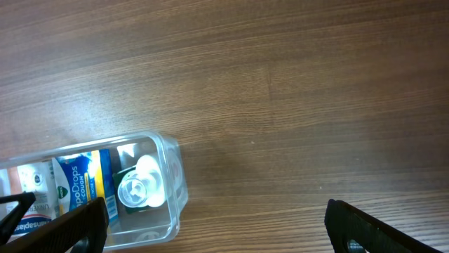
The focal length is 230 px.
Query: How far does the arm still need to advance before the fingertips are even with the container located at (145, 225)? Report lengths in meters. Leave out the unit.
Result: 0.192
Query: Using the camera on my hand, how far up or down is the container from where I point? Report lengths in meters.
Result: down: 0.227
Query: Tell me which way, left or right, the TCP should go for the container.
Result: left
